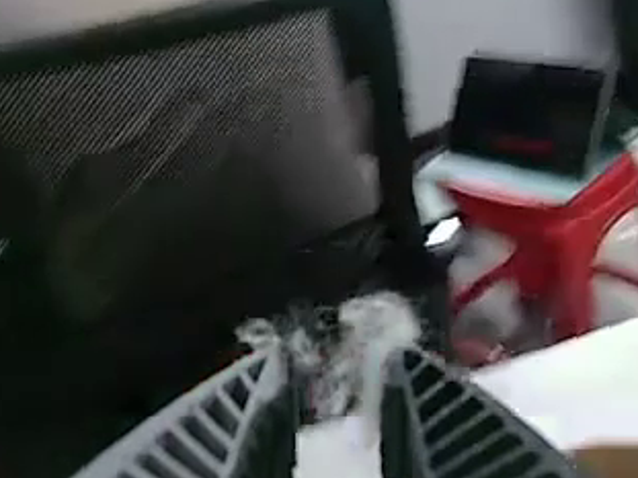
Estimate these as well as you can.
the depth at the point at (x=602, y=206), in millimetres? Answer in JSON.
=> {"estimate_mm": 1333}
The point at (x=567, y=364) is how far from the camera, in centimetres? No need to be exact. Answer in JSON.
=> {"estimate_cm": 54}
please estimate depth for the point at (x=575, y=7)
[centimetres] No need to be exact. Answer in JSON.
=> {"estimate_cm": 230}
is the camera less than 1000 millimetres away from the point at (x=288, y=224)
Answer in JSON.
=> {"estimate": true}
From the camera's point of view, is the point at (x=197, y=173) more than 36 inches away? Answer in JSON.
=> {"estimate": false}
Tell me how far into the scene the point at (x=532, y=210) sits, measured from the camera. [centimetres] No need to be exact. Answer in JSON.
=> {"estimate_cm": 130}
